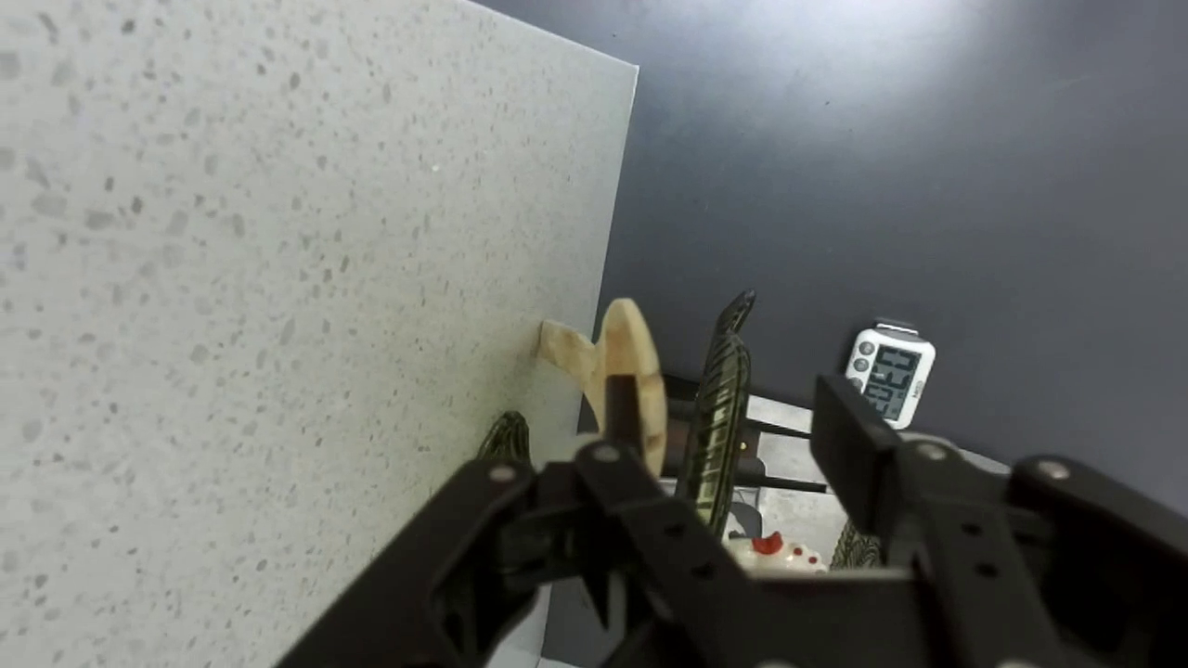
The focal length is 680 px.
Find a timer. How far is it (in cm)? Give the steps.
Location: (889, 376)
Opposite edges: (848, 357), (925, 386)
Apparent span = sqrt((925 - 848)^2 + (386 - 357)^2) = 82 px
True span ≈ 6.5 cm
Depth = focal length * true span / apparent span = 680 * 6.5 / 82 = 53.9 cm
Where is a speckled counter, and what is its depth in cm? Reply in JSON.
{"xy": [279, 232], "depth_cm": 15.8}
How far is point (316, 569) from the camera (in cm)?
21.2
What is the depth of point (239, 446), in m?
0.161
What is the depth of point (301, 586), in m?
0.205
